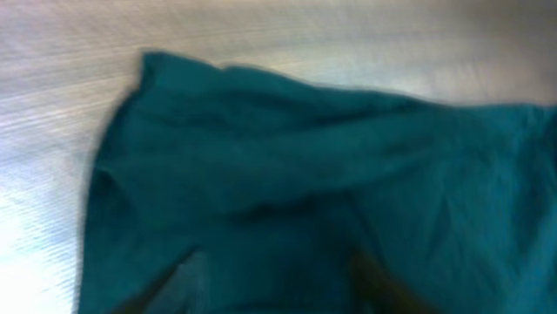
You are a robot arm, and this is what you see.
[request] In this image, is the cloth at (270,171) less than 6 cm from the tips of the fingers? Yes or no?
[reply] No.
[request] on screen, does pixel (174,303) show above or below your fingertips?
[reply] Below.
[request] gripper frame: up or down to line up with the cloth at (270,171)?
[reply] Down.
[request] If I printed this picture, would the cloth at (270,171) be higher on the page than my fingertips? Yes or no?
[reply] Yes.
